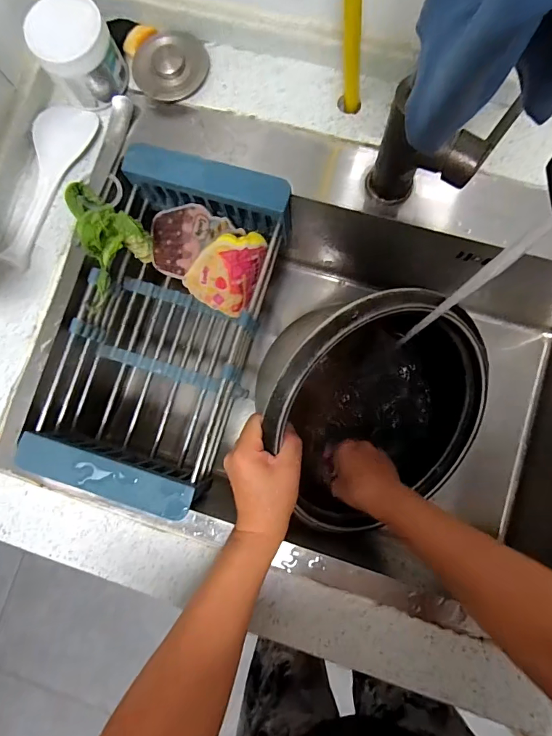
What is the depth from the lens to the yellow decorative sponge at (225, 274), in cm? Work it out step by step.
Edge pixels: (252, 232), (213, 310)
Physical size across the line of sight ≈ 10.2 cm
Apparent size = √((252 - 213)² + (310 - 232)²) = 87 px
Focal length ≈ 410 px
Distance = focal length × physical size / apparent size = 410 × 10.2 / 87 = 48.1 cm
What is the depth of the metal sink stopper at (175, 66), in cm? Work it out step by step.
Edge pixels: (130, 66), (210, 66)
Physical size across the line of sight ≈ 9.0 cm
Apparent size = 210 - 130 = 80 px
Distance = focal length × physical size / apparent size = 410 × 9.0 / 80 = 46.1 cm
